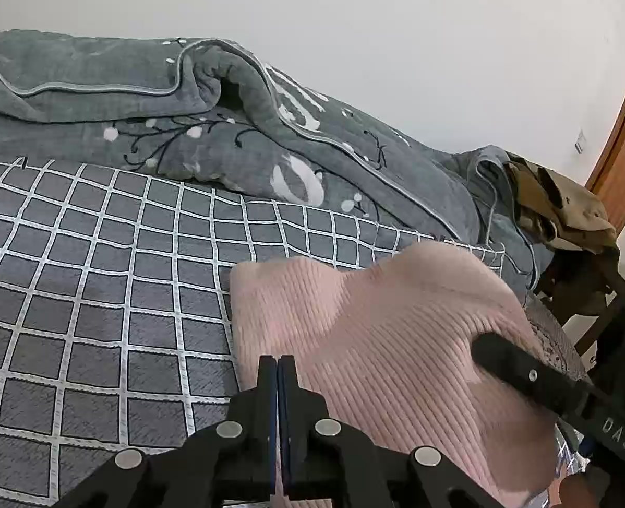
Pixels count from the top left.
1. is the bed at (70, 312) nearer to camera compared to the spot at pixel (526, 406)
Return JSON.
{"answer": false}
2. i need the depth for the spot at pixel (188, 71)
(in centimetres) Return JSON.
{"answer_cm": 35.7}
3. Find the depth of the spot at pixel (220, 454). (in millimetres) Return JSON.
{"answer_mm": 65}
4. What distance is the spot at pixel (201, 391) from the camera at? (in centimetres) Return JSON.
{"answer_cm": 19.3}
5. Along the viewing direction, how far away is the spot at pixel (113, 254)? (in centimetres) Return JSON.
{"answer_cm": 25.4}
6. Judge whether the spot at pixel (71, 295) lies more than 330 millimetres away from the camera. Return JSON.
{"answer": false}
